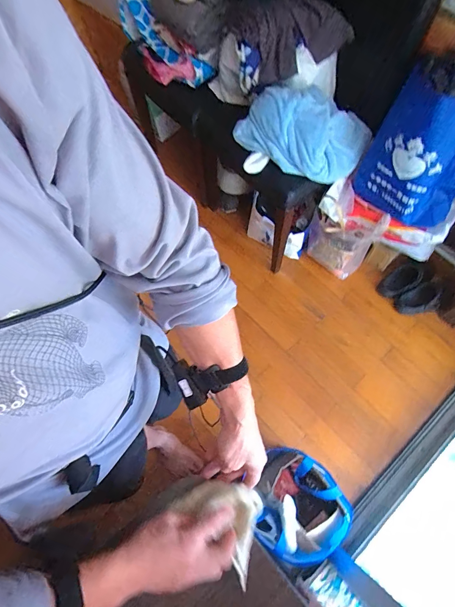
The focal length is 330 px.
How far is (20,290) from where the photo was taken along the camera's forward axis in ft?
0.783

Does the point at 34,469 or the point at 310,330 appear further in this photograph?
the point at 310,330

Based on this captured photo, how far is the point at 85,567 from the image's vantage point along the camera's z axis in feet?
1.186

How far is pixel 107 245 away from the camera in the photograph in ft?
0.997

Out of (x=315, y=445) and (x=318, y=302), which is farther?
(x=318, y=302)

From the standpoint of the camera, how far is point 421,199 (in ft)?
3.549

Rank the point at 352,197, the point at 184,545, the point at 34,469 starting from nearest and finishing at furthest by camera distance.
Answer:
the point at 34,469 → the point at 184,545 → the point at 352,197

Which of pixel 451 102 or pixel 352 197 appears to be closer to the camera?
pixel 451 102

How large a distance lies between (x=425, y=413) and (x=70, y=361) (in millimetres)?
1383

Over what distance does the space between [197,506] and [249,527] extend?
85 mm

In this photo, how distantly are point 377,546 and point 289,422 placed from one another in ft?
1.631

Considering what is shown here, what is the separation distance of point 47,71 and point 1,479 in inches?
12.49

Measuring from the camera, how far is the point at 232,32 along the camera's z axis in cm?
121.3

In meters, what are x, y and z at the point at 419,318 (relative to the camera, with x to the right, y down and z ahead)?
(0.870, 0.071, 1.442)

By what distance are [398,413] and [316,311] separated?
54.6 centimetres

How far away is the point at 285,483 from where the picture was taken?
3.553 feet

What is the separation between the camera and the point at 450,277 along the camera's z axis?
1410mm

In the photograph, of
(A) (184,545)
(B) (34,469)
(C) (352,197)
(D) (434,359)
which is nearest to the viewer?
(B) (34,469)

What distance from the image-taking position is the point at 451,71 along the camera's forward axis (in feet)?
3.310

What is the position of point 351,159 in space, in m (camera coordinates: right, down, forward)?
(0.433, -0.487, 1.181)

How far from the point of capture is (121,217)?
28.8 cm

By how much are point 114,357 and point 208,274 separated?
14.3 cm

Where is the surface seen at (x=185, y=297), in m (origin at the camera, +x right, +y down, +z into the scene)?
(-0.045, -0.004, 0.379)
